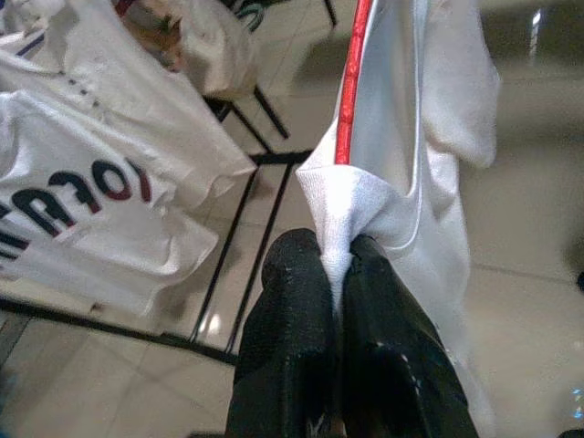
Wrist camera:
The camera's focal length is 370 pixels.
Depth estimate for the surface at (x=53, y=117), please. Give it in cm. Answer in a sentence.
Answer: The camera's distance to the surface at (x=53, y=117) comes out to 58 cm.
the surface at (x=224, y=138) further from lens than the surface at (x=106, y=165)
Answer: yes
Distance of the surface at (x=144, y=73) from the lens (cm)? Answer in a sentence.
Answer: The estimated depth of the surface at (x=144, y=73) from the camera is 75 cm.
